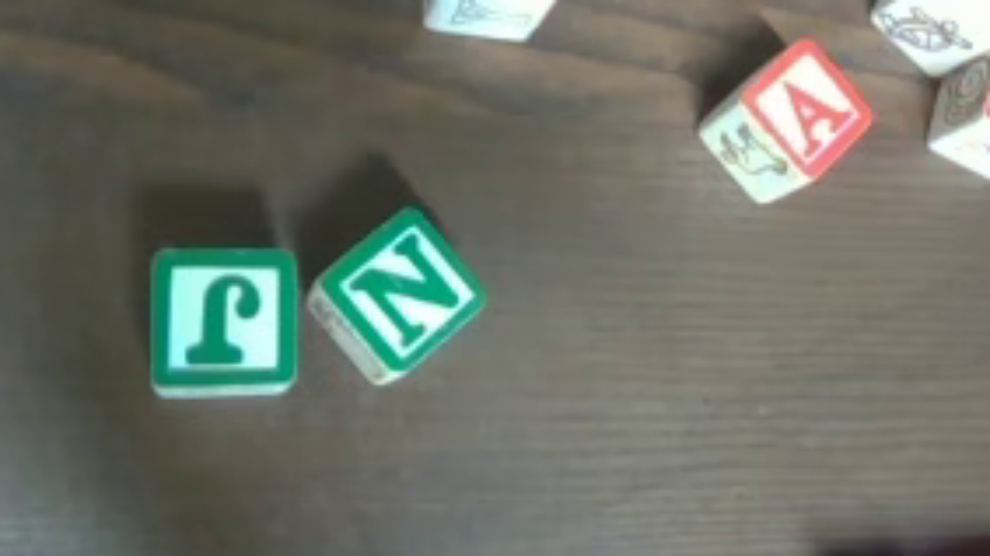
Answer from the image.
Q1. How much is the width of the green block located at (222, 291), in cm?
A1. It measures about 3.0 cm.

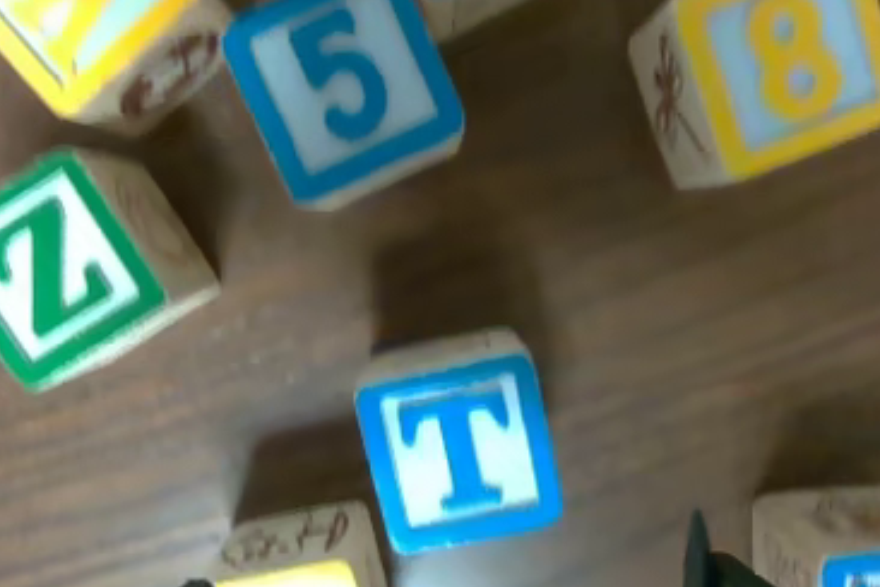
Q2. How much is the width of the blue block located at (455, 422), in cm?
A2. It measures about 3.0 cm.

